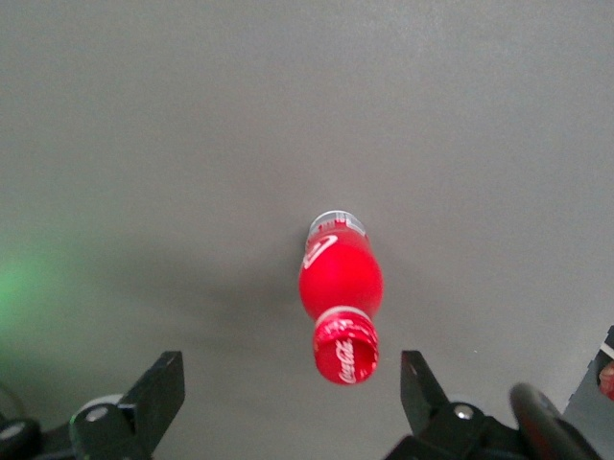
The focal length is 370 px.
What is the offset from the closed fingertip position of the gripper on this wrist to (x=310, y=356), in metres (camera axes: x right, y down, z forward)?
(0.009, 0.073, 0.213)

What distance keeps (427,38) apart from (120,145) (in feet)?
0.883

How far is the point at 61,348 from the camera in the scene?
14.46 inches

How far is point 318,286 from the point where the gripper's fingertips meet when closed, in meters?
0.049

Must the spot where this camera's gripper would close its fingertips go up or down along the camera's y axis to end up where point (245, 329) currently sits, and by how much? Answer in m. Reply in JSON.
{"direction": "down", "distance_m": 0.043}

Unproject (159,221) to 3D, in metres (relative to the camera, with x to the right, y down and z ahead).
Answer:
(-0.137, -0.008, 0.333)

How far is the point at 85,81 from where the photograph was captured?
11.91 inches

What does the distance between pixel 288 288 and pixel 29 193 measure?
0.814ft

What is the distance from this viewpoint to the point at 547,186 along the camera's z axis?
0.322 meters

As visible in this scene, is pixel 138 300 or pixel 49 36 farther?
pixel 138 300

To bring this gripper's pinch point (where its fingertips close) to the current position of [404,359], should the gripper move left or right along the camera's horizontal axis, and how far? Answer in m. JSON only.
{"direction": "right", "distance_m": 0.043}

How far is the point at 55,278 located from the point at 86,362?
9.3 centimetres

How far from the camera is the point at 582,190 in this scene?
12.70 inches

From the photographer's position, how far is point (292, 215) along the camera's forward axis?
1.083 ft

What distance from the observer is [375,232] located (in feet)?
1.094

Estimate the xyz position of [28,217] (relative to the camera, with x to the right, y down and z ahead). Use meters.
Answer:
(-0.257, -0.012, 0.333)

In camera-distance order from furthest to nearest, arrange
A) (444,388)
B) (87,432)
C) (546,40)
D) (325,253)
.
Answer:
1. (444,388)
2. (546,40)
3. (325,253)
4. (87,432)

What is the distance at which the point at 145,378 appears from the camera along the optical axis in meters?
0.120

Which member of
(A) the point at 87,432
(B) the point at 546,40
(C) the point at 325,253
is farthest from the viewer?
(B) the point at 546,40

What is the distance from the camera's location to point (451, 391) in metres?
0.378

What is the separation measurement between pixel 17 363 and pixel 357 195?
380mm

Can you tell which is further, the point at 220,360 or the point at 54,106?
the point at 220,360

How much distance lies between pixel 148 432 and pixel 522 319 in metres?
0.353

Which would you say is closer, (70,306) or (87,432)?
(87,432)

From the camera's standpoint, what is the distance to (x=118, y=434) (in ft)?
0.300

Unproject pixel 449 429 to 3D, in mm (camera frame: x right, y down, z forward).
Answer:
(33, 48, 88)

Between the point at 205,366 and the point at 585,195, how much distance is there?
0.390m
